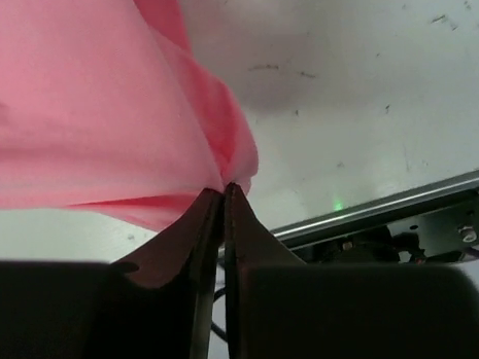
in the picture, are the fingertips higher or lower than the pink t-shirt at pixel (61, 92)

lower

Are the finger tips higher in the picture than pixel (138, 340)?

yes

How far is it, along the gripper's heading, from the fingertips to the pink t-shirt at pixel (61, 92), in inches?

2.6

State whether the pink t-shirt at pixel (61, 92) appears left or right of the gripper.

left

